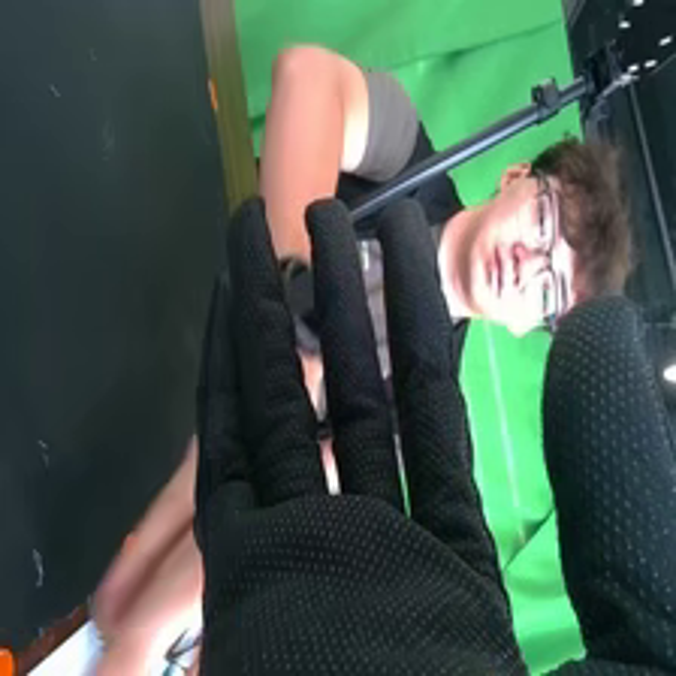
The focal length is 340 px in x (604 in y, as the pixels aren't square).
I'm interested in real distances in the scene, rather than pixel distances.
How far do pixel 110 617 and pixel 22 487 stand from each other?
58mm

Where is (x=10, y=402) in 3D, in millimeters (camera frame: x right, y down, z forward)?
(-155, 18, 159)

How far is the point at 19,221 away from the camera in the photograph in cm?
17.4

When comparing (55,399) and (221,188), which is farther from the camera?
(221,188)

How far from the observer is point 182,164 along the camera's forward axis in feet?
1.110

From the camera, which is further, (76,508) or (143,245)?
(143,245)

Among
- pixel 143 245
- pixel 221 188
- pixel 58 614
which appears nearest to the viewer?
pixel 58 614

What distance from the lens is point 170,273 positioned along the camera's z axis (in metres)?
0.295

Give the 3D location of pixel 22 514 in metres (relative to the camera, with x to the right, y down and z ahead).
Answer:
(-0.148, 0.047, 0.158)

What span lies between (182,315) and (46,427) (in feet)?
0.451

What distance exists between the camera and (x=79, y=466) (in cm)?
18.8

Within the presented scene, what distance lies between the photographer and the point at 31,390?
169 millimetres

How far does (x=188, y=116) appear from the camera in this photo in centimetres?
36.3

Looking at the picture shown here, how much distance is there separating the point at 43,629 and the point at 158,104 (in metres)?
0.250

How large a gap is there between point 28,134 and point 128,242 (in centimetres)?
6.9

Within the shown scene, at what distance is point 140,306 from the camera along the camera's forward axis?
25.3 centimetres

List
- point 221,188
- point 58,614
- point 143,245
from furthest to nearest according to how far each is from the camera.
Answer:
point 221,188 → point 143,245 → point 58,614

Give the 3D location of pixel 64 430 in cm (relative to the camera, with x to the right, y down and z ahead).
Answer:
(-14.9, 2.9, 18.2)

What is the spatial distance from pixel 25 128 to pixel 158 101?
13.9 cm

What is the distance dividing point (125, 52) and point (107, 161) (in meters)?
0.069

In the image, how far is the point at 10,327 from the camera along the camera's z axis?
164mm

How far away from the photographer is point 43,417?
0.566 ft

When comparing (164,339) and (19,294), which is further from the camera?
(164,339)
